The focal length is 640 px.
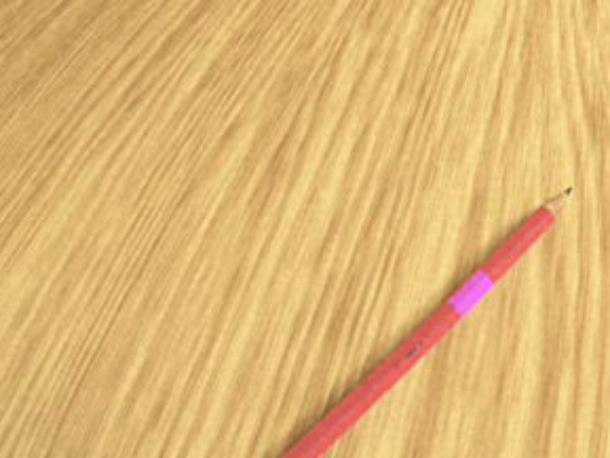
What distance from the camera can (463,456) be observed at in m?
0.157

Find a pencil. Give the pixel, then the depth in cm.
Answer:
(391, 368), 17.3 cm

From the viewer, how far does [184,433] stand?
0.187 m

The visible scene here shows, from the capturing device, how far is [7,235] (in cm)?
29.0

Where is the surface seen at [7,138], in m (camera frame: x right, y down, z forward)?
(-0.183, -0.057, 0.361)

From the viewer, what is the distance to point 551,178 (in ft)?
0.700

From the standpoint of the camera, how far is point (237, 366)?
198 mm

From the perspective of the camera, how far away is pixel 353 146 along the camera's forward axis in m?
0.255

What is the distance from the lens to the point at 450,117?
0.824ft

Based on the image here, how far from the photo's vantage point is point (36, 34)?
0.473 metres
